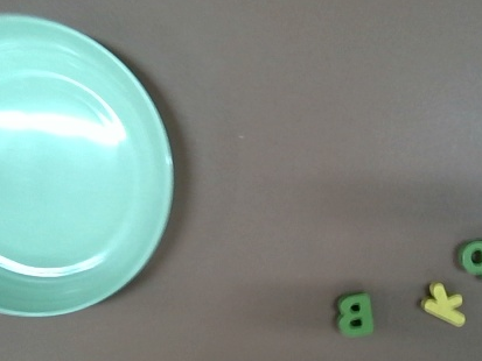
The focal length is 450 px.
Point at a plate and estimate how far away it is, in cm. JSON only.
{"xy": [32, 165], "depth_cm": 31.8}
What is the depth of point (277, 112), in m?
0.316
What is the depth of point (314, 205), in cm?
32.7
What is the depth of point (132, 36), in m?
0.307
